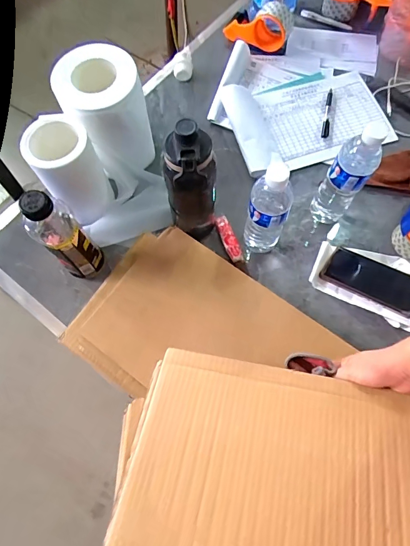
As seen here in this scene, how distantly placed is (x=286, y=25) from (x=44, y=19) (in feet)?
4.084

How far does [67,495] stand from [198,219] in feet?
2.754

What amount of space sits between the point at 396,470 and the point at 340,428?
68 mm

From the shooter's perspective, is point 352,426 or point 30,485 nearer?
point 352,426

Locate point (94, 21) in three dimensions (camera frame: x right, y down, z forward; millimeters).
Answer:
(-452, -1026, 1494)

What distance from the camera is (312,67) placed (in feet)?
2.816

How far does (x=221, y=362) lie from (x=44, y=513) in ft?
2.653

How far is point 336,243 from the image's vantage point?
0.699 metres

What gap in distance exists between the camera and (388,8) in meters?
0.825

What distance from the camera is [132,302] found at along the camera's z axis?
629 mm

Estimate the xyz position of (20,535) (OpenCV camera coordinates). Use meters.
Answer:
(-0.469, 0.668, 0.931)

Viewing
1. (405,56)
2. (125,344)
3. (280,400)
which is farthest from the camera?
(405,56)

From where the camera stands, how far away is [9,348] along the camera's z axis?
1052 millimetres

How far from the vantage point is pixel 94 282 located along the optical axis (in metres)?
0.684

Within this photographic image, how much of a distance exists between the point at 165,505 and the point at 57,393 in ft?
2.422

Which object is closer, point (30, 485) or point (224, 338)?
point (224, 338)

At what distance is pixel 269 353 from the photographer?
603 millimetres

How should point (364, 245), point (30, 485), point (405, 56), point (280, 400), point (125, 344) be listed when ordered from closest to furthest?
point (280, 400), point (125, 344), point (364, 245), point (405, 56), point (30, 485)

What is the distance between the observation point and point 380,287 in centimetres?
91.4

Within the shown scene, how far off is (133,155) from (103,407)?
71.7 cm

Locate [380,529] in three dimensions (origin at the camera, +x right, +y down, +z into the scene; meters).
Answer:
(0.182, 0.267, 0.381)

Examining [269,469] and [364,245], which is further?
[364,245]

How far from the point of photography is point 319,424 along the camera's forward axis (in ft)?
1.449
